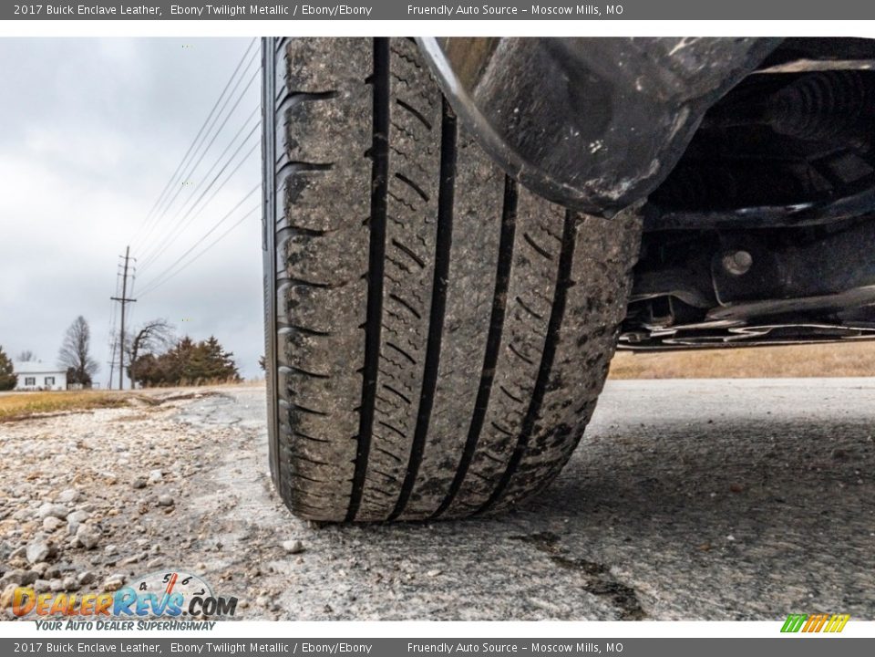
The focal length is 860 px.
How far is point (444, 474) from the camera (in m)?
0.69
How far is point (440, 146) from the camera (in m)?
0.57
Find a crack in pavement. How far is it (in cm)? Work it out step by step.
Location: (591, 576)
Opposite edges: (512, 536), (645, 616)
Size in pixels = √((645 − 512)² + (616 − 536)²) = 155 px
True size ≈ 11.4 cm
Depth = focal length × true size / size in pixels = 860 × 11.4 / 155 = 63.3 cm
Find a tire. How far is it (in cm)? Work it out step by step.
Location: (417, 297)
Opposite edges: (337, 38), (483, 509)
Size in pixels = √((483 − 337)² + (509 − 38)²) = 493 px
True size ≈ 34.9 cm
Depth = focal length × true size / size in pixels = 860 × 34.9 / 493 = 60.9 cm
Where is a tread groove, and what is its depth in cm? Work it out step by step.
Location: (375, 272)
Opposite edges: (350, 520), (386, 38)
Size in pixels = √((386 − 350)² + (520 − 38)²) = 483 px
True size ≈ 33.1 cm
Depth = focal length × true size / size in pixels = 860 × 33.1 / 483 = 58.9 cm
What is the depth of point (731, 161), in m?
0.72
